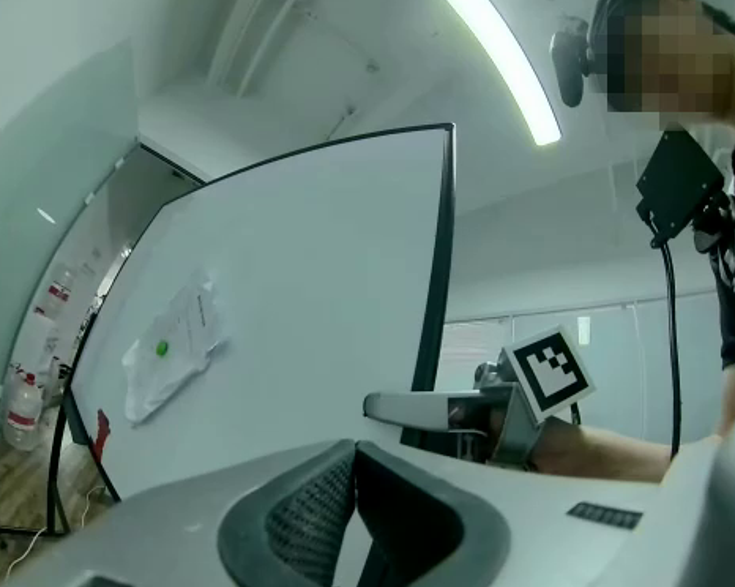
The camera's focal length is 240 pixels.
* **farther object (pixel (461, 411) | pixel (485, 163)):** pixel (485, 163)
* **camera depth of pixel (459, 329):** 251 centimeters
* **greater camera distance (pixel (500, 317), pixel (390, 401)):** pixel (500, 317)
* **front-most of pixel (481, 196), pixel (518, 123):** pixel (518, 123)
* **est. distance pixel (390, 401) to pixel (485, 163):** 281 centimeters
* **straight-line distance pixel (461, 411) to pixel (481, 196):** 304 centimeters
